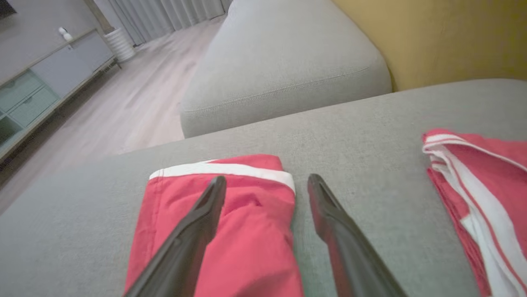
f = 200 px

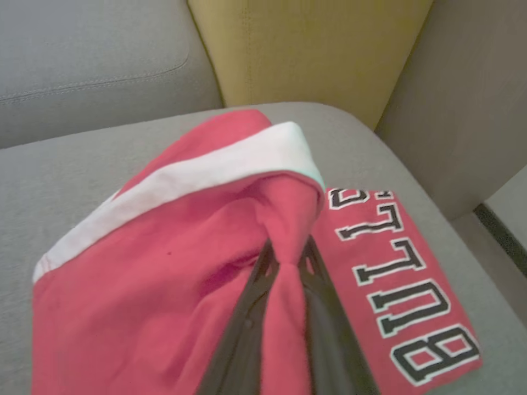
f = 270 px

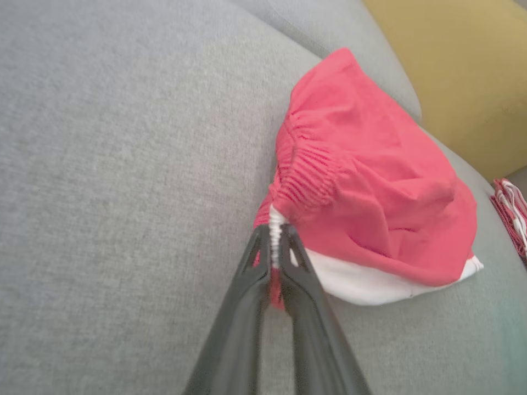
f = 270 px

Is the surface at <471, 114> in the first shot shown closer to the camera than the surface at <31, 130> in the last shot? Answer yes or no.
No.
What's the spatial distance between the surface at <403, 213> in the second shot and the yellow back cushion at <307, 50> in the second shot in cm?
28.0cm.
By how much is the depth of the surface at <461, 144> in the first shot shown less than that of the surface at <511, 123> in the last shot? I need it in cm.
48.5cm.
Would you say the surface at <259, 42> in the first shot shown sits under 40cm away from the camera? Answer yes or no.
No.
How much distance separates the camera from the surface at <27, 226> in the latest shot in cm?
10.7cm.
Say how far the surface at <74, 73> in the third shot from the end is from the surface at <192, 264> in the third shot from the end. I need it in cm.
290.2cm.
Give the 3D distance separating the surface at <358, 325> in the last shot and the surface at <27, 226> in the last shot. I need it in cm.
18.3cm.
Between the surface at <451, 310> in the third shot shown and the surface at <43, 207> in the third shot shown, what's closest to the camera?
The surface at <43, 207> in the third shot shown.
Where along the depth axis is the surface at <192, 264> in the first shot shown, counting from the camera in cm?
6.8cm.
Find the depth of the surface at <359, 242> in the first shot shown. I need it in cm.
6.9cm.
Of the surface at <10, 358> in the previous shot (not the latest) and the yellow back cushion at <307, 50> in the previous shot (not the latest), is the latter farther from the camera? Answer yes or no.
Yes.
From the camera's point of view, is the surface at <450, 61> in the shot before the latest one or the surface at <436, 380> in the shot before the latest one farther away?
The surface at <450, 61> in the shot before the latest one.
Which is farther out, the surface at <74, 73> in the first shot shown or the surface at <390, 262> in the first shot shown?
The surface at <74, 73> in the first shot shown.
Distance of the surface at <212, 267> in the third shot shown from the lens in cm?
13.7cm.
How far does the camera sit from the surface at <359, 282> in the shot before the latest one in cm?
16.9cm.
